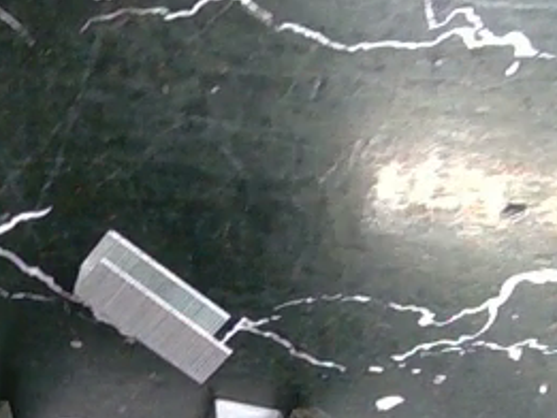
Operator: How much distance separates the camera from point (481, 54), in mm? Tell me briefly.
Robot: 132 millimeters, roughly.
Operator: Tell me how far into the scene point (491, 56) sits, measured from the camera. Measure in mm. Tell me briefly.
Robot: Around 132 millimeters.
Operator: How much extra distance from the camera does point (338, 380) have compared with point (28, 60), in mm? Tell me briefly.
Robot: 23 millimeters.
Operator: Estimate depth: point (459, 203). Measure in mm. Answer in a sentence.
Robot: It's 139 millimeters away.
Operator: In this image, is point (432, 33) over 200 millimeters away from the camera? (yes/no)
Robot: no
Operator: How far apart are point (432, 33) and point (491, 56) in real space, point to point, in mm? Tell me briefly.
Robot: Roughly 10 millimeters in a straight line.
